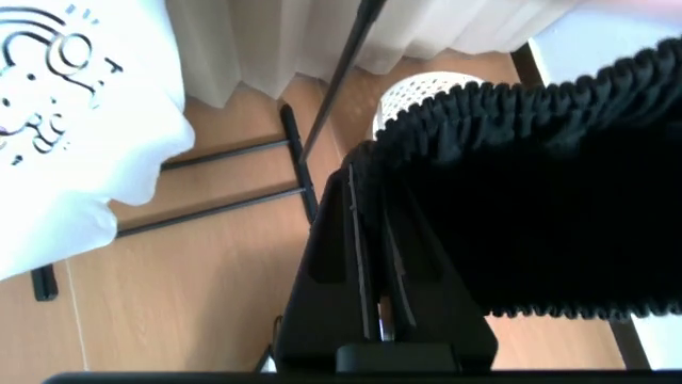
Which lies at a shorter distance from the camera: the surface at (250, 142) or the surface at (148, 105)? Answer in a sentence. The nearer one is the surface at (148, 105).
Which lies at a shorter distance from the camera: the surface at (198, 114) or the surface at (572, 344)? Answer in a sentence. The nearer one is the surface at (198, 114).
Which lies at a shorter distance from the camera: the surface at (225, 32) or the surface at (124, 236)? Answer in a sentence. The nearer one is the surface at (225, 32).
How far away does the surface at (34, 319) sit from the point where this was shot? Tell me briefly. Roughly 92.7 centimeters from the viewpoint.
